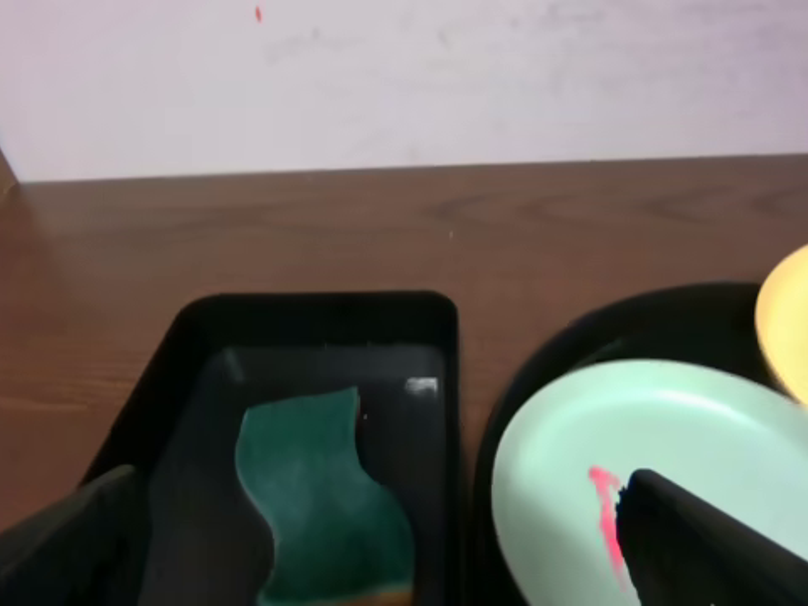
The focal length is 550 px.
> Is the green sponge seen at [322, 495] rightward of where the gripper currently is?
no
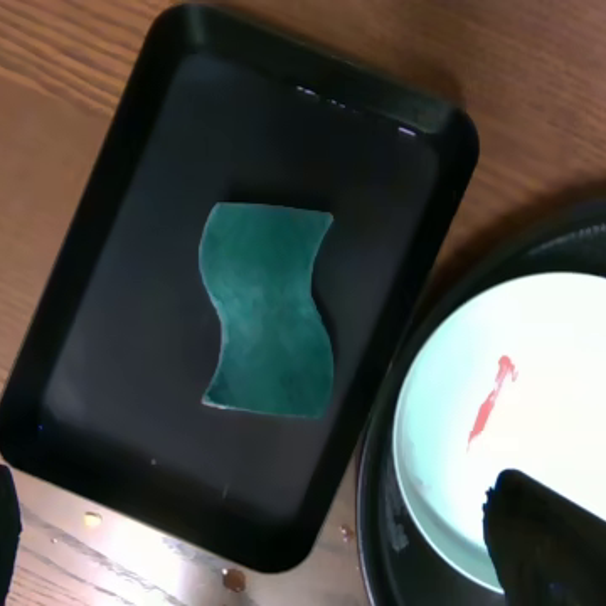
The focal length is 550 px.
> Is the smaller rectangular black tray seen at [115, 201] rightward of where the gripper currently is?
no
